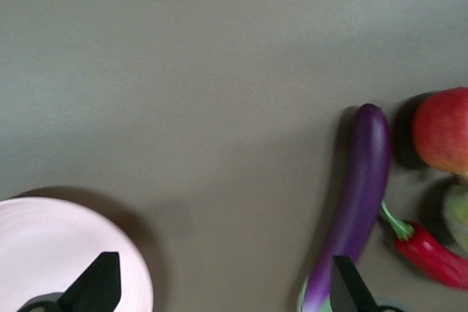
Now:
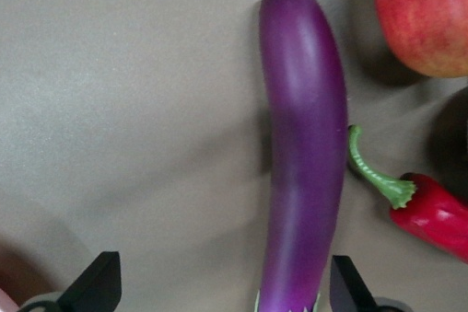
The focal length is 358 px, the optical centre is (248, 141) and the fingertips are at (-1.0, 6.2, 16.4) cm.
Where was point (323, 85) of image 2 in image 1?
[383, 163]
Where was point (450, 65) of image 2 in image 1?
[448, 166]
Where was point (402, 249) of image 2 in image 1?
[392, 268]
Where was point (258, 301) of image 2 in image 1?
[306, 285]
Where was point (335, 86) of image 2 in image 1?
[388, 164]
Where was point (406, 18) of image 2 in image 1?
[431, 139]
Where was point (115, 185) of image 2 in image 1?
[227, 188]
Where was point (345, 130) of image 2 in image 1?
[386, 189]
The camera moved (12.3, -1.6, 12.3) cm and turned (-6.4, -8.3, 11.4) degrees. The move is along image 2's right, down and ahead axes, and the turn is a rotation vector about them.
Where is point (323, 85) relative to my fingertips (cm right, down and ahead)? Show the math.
Same point in image 1: (383, 163)
Lens distortion: small
With the camera's turn undone = (383, 163) rotated by (6.4, 8.3, -11.4) degrees = (444, 89)
Shift in x = 444 - 323 = 121 px
Pixels from centre = 444 - 248 = 196 px
Depth = (focal length * move right - pixels from centre * move ahead) / shift = (358 * 12.3 - 196 * 12.3) / 121 = (4403.4 - 2410.8) / 121 = 1992.6 / 121 = 16.5 cm
Right of the camera = (x - centre x) * depth / focal length = (323 - 248) * 16.5 / 358 = 3.5 cm
Down from the camera = (y - centre y) * depth / focal length = (85 - 141) * 16.5 / 358 = -2.6 cm
From the fingertips = (right, down, depth) - fingertips = (3.5, -2.6, 16.5) - (-1.0, 6.2, 16.4) = (4.5, -8.8, 0.1) cm
Would closing now pinch that exact spot? no
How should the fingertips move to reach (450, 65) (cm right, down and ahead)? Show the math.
Same point in image 1: (448, 166)
Lens distortion: small
With the camera's turn undone = (448, 166) rotated by (6.4, 8.3, -11.4) degrees = (521, 77)
Shift in x = 521 - 450 = 71 px
Pixels from centre = 521 - 248 = 273 px
Depth = (focal length * move right - pixels from centre * move ahead) / shift = (358 * 12.3 - 273 * 12.3) / 71 = (4403.4 - 3357.9) / 71 = 1045.5 / 71 = 14.7 cm
Right of the camera = (x - centre x) * depth / focal length = (450 - 248) * 14.7 / 358 = 8.3 cm
Down from the camera = (y - centre y) * depth / focal length = (65 - 141) * 14.7 / 358 = -3.1 cm
From the fingertips = (right, down, depth) - fingertips = (8.3, -3.1, 14.7) - (-1.0, 6.2, 16.4) = (9.3, -9.3, -1.7) cm
Would closing now pinch that exact spot? no
